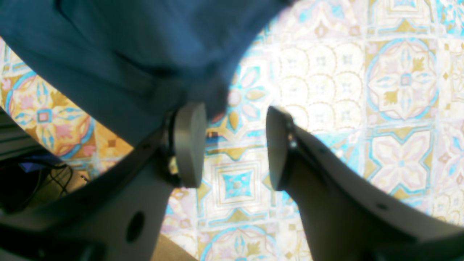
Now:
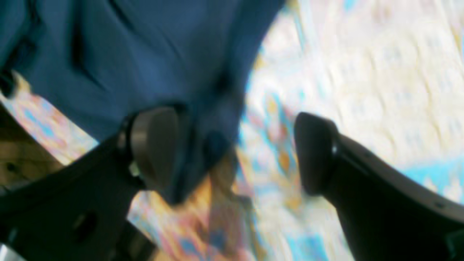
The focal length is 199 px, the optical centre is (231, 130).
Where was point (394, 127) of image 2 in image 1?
[312, 109]
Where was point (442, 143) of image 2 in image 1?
[335, 124]
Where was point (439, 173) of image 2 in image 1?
[329, 143]
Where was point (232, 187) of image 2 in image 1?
hidden
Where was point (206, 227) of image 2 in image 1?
hidden
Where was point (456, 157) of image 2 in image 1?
[340, 135]
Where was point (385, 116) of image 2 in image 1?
[308, 101]
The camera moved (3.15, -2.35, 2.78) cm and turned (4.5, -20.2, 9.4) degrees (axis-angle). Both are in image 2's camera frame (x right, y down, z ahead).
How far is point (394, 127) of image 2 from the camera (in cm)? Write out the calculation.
Same point in image 1: (312, 109)
Lens distortion: small
Corrected for the turn = (312, 109) rotated by (-4.5, 20.2, -9.4) degrees = (406, 99)
Disparity in y = 99 − 127 = -28 px
Pixels from centre = 99 − 130 = -31 px
Depth = (focal length × move down − pixels from centre × move ahead) / disparity = (199 × (-2.35) − (-31) × 2.78) / (-28) = (-467.65 − (-86.18)) / (-28) = -381.47 / (-28) = 13.6 cm
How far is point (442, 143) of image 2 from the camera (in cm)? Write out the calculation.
Same point in image 1: (335, 124)
Lens distortion: small
Corrected for the turn = (335, 124) rotated by (-4.5, 20.2, -9.4) degrees = (447, 111)
Disparity in y = 111 − 143 = -32 px
Pixels from centre = 111 − 130 = -19 px
Depth = (focal length × move down − pixels from centre × move ahead) / disparity = (199 × (-2.35) − (-19) × 2.78) / (-32) = (-467.65 − (-52.82)) / (-32) = -414.83 / (-32) = 13.0 cm
